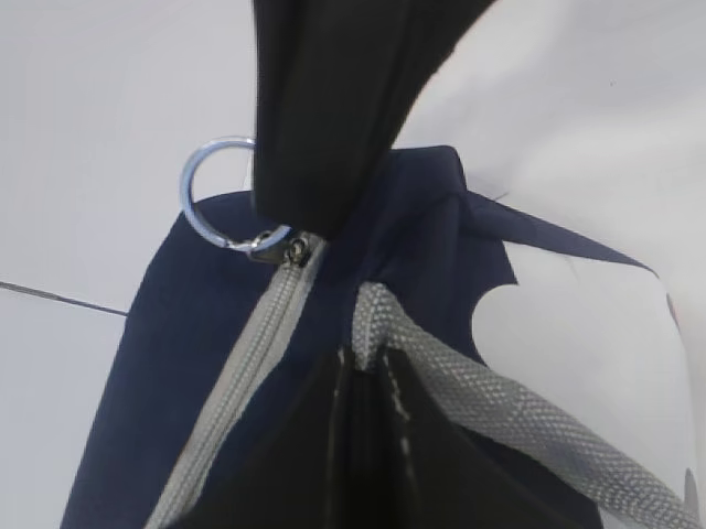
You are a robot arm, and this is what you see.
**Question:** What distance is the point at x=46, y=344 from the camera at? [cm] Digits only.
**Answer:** 44.1

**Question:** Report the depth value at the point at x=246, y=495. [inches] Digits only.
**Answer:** 2.7

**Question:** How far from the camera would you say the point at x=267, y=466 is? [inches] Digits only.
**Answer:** 2.9

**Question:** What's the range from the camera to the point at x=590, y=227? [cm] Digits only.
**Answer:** 30.6

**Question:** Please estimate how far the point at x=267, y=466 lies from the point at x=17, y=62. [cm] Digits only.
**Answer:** 49.3

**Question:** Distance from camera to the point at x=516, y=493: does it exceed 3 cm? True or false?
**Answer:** True

